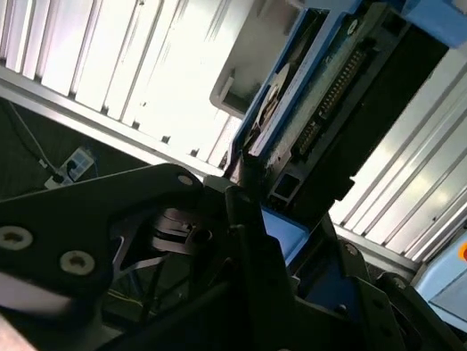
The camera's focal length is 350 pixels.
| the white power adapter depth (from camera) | 1.326 m. |
